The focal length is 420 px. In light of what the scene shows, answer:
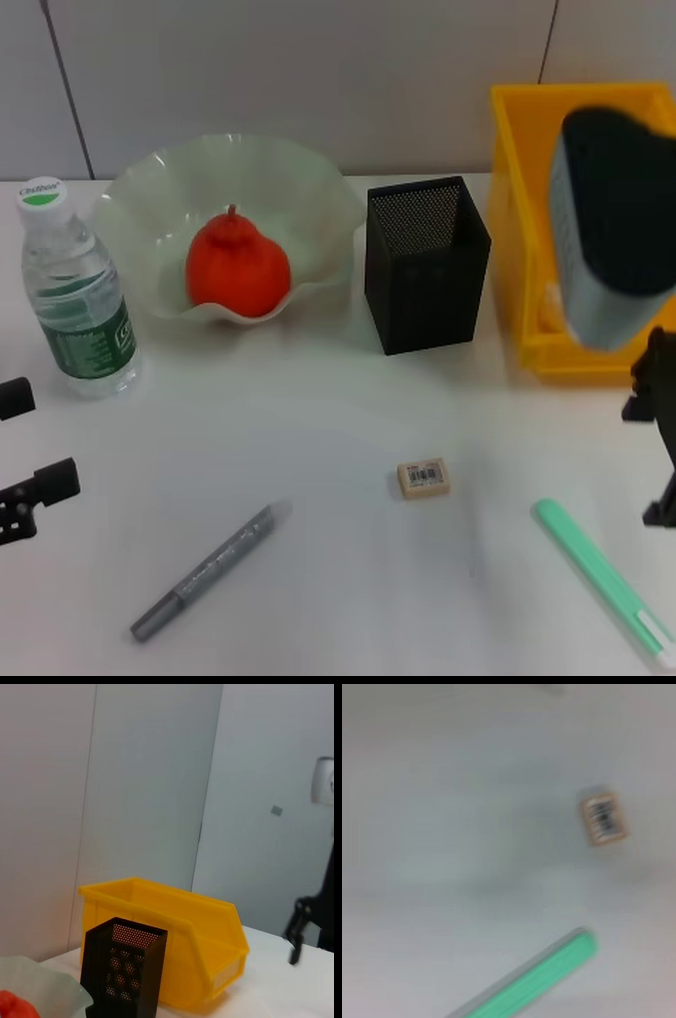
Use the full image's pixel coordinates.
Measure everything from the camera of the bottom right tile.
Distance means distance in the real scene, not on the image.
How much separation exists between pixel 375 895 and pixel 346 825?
0.050 meters

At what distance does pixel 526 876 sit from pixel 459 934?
0.191 feet

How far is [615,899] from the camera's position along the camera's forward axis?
28.3 cm

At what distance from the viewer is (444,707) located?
0.943 feet

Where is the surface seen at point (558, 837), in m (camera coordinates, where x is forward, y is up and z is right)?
(0.284, 0.009, 0.033)

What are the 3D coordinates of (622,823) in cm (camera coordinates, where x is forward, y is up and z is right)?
(27.7, 1.8, 7.4)

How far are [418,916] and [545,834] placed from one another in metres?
0.099

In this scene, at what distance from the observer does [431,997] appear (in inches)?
10.61

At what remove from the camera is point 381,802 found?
0.912 feet

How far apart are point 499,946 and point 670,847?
0.133 metres

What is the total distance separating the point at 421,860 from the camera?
10.88 inches

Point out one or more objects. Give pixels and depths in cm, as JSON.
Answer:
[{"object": "green stick", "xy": [533, 980], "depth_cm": 26.6}]

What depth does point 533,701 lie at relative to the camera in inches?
11.51

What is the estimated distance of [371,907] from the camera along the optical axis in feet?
0.891

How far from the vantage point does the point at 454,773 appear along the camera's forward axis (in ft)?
0.929
